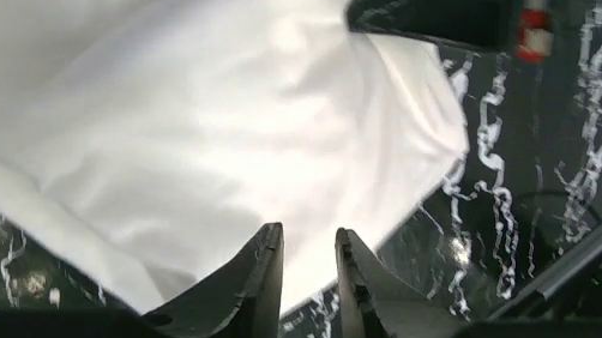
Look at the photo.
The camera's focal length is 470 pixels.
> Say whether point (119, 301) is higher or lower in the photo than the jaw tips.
Lower.
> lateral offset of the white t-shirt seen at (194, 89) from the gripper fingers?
4.6 cm to the left.
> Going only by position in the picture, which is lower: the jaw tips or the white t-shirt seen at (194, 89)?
The jaw tips.
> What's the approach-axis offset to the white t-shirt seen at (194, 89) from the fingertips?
6.4 cm.
